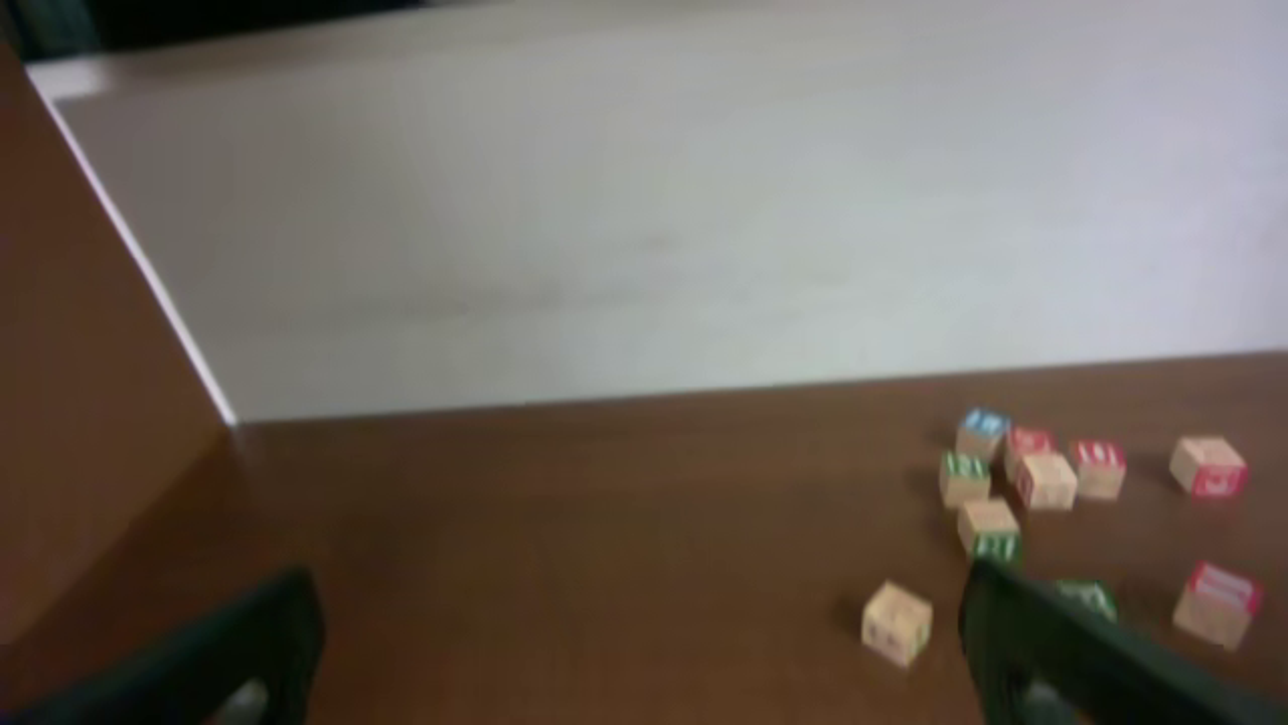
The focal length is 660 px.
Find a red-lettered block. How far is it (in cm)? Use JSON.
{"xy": [1210, 470], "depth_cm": 47.7}
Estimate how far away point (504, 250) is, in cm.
63.6
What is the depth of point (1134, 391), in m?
0.602
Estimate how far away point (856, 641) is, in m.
0.414
